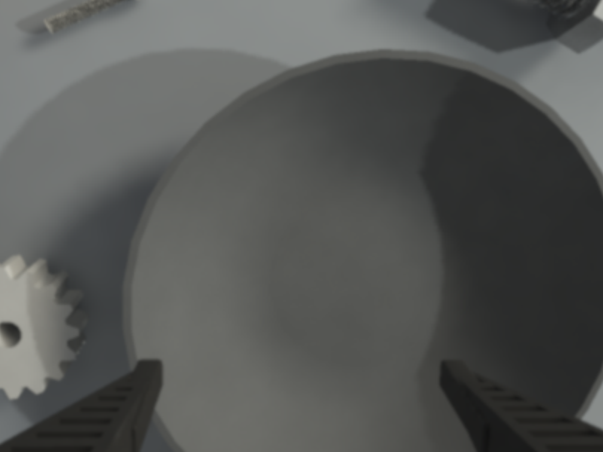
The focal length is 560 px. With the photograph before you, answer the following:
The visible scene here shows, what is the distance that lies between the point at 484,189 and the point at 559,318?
62 mm

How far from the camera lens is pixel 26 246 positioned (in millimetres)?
229

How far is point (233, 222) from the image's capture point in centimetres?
22.7

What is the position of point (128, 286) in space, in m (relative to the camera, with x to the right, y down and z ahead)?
(-0.061, 0.021, 0.199)

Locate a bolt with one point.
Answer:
[99, 3]

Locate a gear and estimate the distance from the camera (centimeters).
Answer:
(2, 342), 22.4 centimeters

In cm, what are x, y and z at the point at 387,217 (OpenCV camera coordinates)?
(3.6, -0.4, 24.0)

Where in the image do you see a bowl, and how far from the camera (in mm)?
(369, 277), 246 mm

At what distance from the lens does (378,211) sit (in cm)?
23.9

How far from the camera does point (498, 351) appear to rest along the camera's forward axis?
0.829ft

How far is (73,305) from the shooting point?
223mm

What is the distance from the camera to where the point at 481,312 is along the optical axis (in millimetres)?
254

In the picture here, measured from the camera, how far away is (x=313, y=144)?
223 mm

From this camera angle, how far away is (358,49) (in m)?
0.23

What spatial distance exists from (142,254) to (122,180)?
4.4 cm
